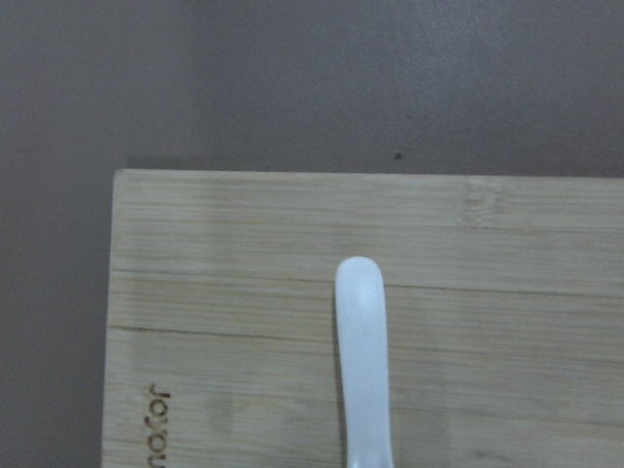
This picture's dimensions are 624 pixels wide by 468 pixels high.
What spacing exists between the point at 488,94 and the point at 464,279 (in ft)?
0.248

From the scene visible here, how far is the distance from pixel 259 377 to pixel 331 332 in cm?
3.2

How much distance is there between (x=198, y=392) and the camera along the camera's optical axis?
0.174m

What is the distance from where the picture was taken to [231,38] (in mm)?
193

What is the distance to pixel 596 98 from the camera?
0.573ft

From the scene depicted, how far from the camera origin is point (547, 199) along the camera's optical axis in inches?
6.31

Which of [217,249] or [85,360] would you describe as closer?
[217,249]

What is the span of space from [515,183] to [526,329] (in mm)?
52

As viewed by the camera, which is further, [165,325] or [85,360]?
[85,360]

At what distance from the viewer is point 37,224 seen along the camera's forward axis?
7.96 inches

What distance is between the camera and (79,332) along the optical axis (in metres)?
0.199

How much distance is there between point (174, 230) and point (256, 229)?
33 mm

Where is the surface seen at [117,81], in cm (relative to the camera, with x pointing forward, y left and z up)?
(19.9, 8.6, 6.7)

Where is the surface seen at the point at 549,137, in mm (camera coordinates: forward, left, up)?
(177, -93, 37)

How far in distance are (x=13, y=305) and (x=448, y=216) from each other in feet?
0.633

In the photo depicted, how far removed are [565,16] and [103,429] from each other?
24.5 cm

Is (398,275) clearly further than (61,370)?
No

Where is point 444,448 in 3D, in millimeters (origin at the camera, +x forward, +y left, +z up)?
(162, -47, -78)

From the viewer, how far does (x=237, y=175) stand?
6.89 inches

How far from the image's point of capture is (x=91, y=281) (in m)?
0.198

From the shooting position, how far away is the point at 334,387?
168 mm
